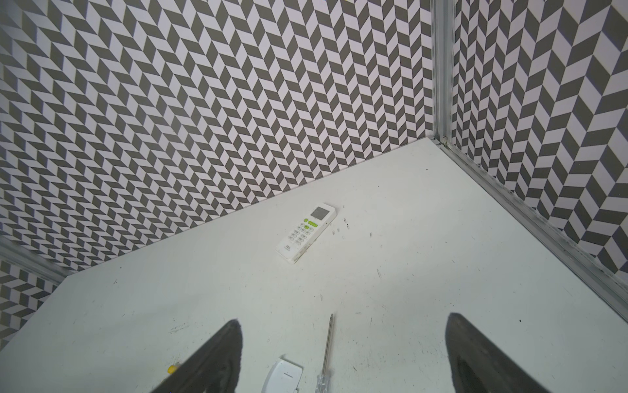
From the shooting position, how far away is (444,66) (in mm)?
479

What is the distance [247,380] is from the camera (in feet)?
0.961

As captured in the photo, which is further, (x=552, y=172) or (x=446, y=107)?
(x=446, y=107)

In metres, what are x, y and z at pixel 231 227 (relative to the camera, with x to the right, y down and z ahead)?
(-0.265, 0.050, 0.552)

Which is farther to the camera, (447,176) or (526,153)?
(447,176)

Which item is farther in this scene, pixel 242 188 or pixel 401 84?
pixel 242 188

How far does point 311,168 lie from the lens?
0.593 metres

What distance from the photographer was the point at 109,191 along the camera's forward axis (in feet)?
1.796

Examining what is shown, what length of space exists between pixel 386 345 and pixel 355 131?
44.3 centimetres

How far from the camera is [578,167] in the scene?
0.289 m

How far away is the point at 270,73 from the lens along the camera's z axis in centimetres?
45.8

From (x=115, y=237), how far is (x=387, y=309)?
769 mm

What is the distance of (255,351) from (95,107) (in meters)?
0.549

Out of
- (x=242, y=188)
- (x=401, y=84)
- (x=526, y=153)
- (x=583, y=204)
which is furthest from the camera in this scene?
(x=242, y=188)

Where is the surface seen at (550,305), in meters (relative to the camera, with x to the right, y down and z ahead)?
(0.246, 0.105, 0.251)

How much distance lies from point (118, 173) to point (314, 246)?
0.518 m

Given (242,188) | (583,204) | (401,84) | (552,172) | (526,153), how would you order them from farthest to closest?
(242,188) → (401,84) → (526,153) → (552,172) → (583,204)

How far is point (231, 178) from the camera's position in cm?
57.7

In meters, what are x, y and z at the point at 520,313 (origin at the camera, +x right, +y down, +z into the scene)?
(0.213, 0.116, 0.254)

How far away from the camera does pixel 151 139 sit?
0.496 metres

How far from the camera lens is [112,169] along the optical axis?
52.0 centimetres

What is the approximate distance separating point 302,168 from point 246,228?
8.03 inches

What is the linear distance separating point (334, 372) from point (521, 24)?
19.80 inches
